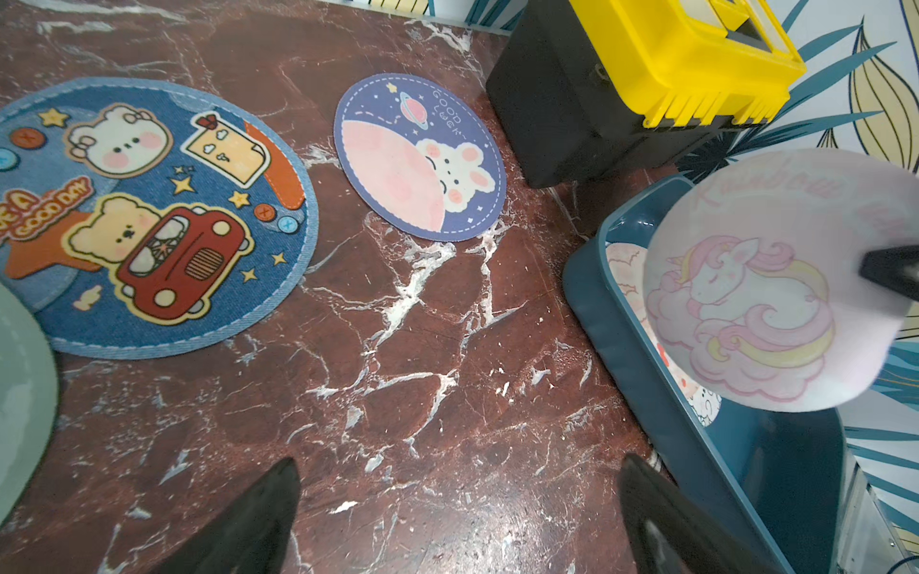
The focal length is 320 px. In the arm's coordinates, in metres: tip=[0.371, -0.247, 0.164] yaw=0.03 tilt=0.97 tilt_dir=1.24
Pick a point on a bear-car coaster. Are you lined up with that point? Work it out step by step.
Bear-car coaster: at (161, 216)
Where the gripper would land if lowered vertically: (358, 450)
Offset right in the image ≈ -0.138 m
Offset up in the image ≈ 0.127 m
Image right, in the arm's axes = (cos(yaw), sin(yaw)) = (cos(0.03), sin(0.03)) = (1.000, 0.030)
Image up, in the arm's axes = (-sin(yaw), cos(yaw)) = (-0.030, 1.000)
Move = offset right × image right + offset up × image up = -0.138 × (1.000, 0.030) + 0.127 × (-0.030, 1.000) = (-0.142, 0.123) m
New position = tip + move = (0.371, -0.247) + (-0.142, 0.123) = (0.229, -0.124) m
Distance to move = √((-0.142)² + 0.123²) = 0.188 m
Lined up (within 0.02 m)? 0.188 ≥ 0.02, so no
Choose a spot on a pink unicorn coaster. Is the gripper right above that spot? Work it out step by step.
Pink unicorn coaster: at (767, 317)
Where the gripper would land if lowered vertically: (358, 450)
Offset right in the image ≈ 0.237 m
Offset up in the image ≈ 0.078 m
Image right, in the arm's axes = (cos(yaw), sin(yaw)) = (cos(0.03), sin(0.03)) = (1.000, 0.030)
Image up, in the arm's axes = (-sin(yaw), cos(yaw)) = (-0.030, 1.000)
Move = offset right × image right + offset up × image up = 0.237 × (1.000, 0.030) + 0.078 × (-0.030, 1.000) = (0.235, 0.085) m
New position = tip + move = (0.371, -0.247) + (0.235, 0.085) = (0.606, -0.162) m
Distance to move = √(0.235² + 0.085²) = 0.250 m
Lined up (within 0.02 m)? 0.250 ≥ 0.02, so no
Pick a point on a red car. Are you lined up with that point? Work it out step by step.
Red car: at (183, 258)
Where the gripper would land if lowered vertically: (358, 450)
Offset right in the image ≈ -0.121 m
Offset up in the image ≈ 0.104 m
Image right, in the arm's axes = (cos(yaw), sin(yaw)) = (cos(0.03), sin(0.03)) = (1.000, 0.030)
Image up, in the arm's axes = (-sin(yaw), cos(yaw)) = (-0.030, 1.000)
Move = offset right × image right + offset up × image up = -0.121 × (1.000, 0.030) + 0.104 × (-0.030, 1.000) = (-0.124, 0.100) m
New position = tip + move = (0.371, -0.247) + (-0.124, 0.100) = (0.247, -0.147) m
Distance to move = √((-0.124)² + 0.100²) = 0.159 m
Lined up (within 0.02 m)? 0.159 ≥ 0.02, so no
